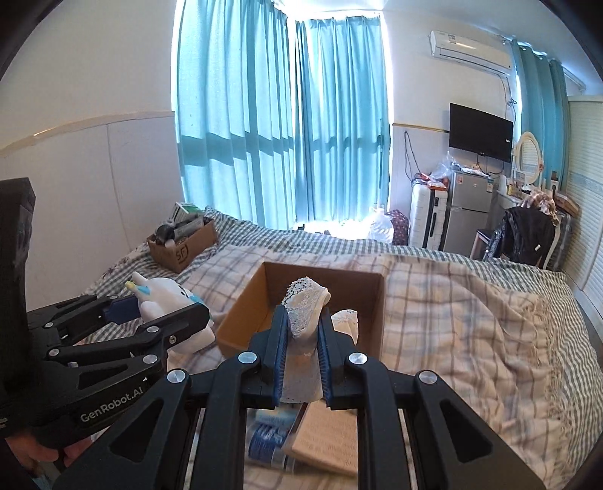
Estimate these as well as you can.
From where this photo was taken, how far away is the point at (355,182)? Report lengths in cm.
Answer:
around 230cm
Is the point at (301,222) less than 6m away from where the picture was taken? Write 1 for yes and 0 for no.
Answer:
1
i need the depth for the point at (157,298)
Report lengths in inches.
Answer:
around 5in
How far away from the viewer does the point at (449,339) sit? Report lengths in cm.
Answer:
around 34cm
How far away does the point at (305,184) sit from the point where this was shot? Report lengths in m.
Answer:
around 2.40m
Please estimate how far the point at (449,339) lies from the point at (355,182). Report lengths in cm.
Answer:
around 217cm
